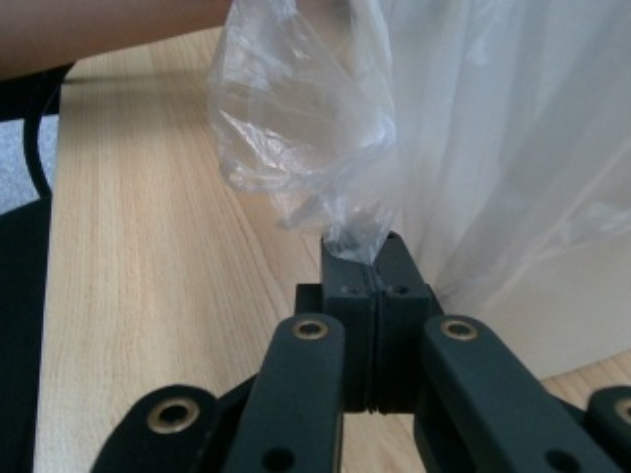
As the crow flies, the white bin at (596,304) to pixel (578,339) is 21 mm.
Pixel (578,339) appears at a camera distance of 126 mm.
The 3D distance between pixel (103,257) and pixel (168,373) comes to 67 mm.
From where the picture was taken, pixel (103,257) is about 186 mm away.
The z-distance from the camera to the white bin at (596,304) is 110 mm.
